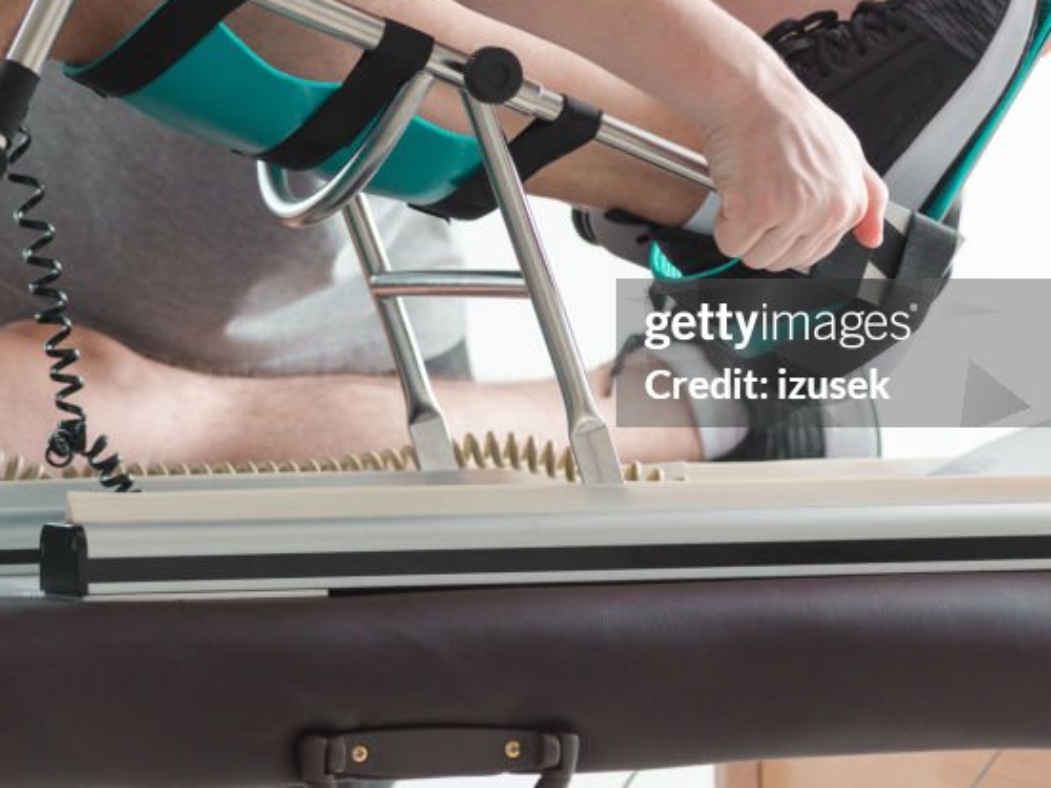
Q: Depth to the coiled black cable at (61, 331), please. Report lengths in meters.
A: 1.875
